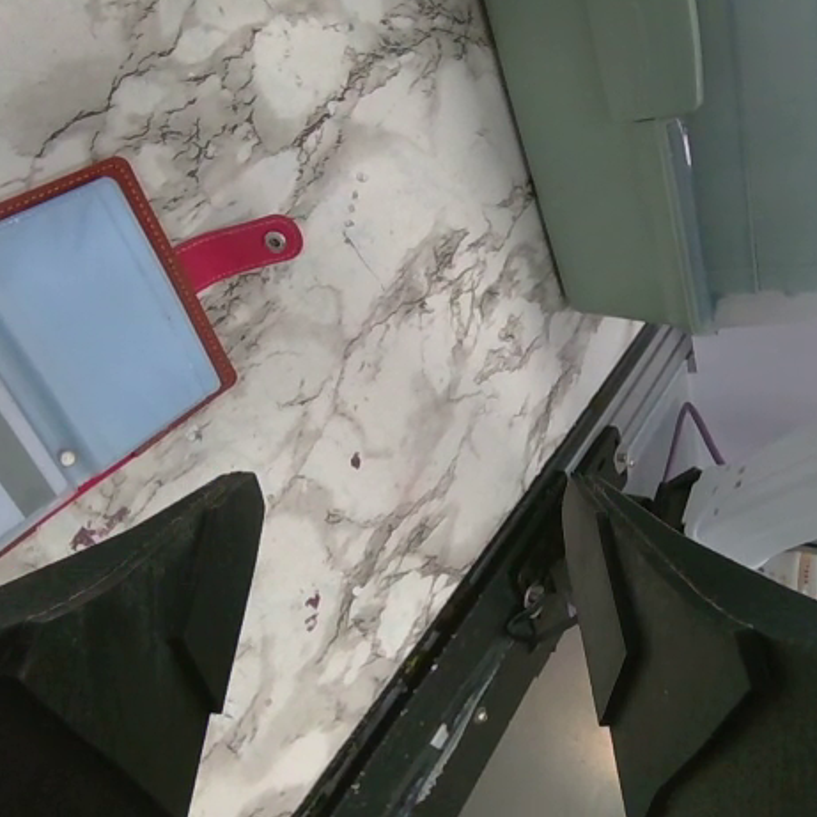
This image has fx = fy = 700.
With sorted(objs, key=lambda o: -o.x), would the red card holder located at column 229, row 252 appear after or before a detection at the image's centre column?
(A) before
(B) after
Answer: B
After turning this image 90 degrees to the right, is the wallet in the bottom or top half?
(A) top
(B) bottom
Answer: A
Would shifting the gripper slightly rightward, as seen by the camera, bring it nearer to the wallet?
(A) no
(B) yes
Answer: A
